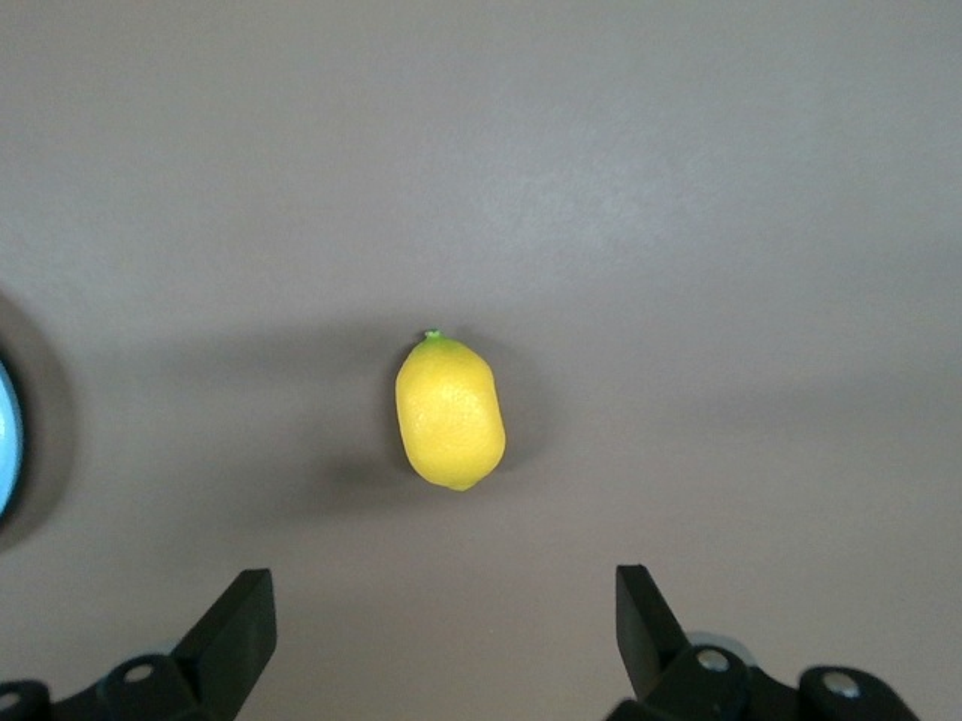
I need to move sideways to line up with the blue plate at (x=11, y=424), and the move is 27 cm left.
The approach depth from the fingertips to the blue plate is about 19 cm.
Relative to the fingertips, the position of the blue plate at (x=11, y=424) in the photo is higher.
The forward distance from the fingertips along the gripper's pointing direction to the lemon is 15 cm.
